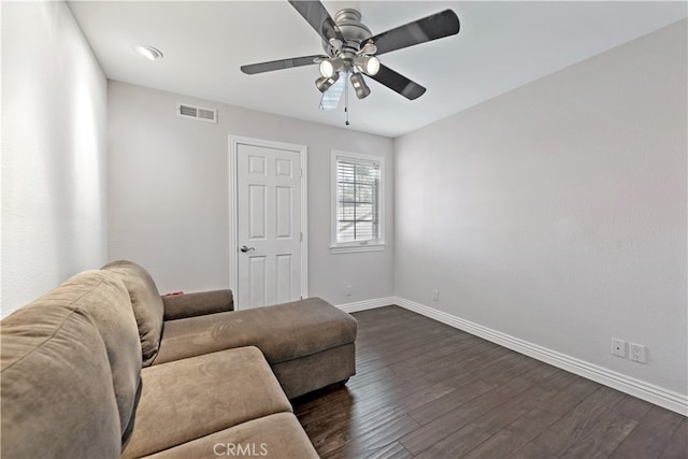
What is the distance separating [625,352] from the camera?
81.0 inches

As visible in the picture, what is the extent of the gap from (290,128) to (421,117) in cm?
164

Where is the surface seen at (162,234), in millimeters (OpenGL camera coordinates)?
(-1821, -54, -2789)

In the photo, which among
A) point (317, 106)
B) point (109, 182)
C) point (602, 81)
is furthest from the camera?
point (317, 106)

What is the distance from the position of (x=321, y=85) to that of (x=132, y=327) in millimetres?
1675

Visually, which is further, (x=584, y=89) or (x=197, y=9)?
(x=584, y=89)

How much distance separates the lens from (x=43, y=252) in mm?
1370

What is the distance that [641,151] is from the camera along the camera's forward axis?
6.51 feet

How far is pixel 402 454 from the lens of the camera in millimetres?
1501

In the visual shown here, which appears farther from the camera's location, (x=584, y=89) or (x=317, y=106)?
(x=317, y=106)

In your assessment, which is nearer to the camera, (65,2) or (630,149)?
(65,2)

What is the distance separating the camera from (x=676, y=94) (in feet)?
6.02

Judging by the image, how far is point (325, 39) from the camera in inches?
59.2

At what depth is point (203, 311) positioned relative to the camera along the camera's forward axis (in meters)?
2.33

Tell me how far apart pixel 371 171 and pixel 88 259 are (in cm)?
329

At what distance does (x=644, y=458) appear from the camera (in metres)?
1.48

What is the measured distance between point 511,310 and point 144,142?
3.98 meters

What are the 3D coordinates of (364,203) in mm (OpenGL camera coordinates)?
(310, 381, -4102)

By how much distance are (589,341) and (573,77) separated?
2.17 metres

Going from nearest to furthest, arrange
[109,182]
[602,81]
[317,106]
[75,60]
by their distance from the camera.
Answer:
[75,60] → [602,81] → [109,182] → [317,106]

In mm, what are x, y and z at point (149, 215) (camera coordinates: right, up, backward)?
(-1911, 138, -2732)

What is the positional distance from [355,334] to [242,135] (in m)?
2.48

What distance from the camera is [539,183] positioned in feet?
8.40
